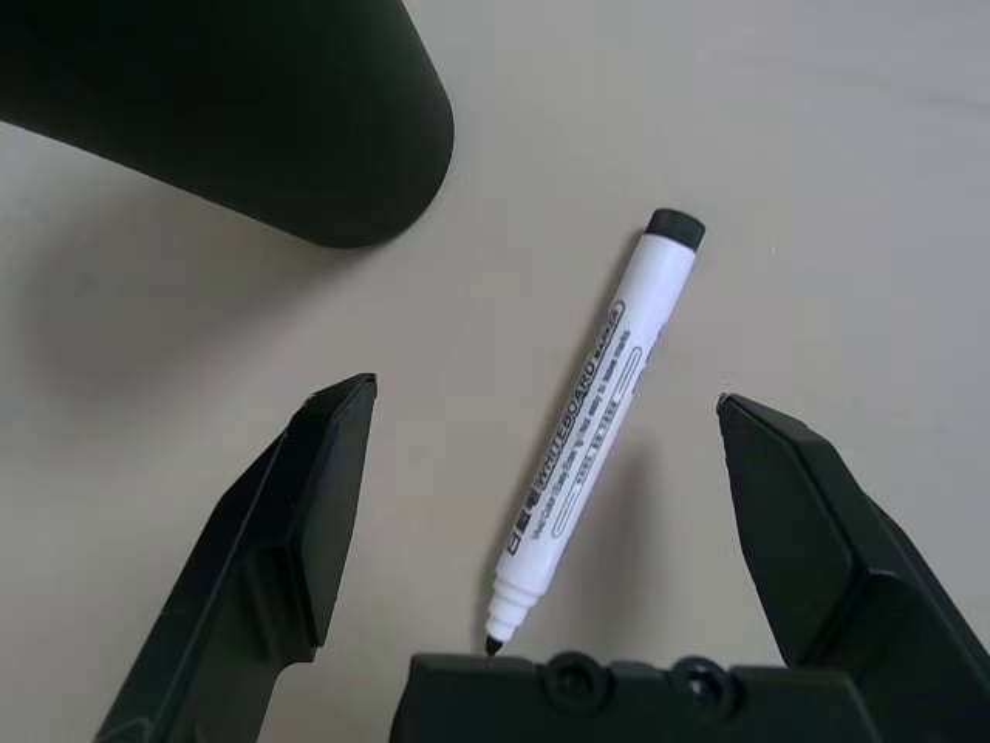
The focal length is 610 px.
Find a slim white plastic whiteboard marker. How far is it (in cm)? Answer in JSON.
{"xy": [590, 424], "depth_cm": 14.5}
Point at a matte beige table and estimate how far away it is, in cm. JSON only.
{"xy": [868, 200], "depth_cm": 14.4}
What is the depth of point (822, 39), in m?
0.150
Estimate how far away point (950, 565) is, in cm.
13.3
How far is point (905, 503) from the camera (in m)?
0.136
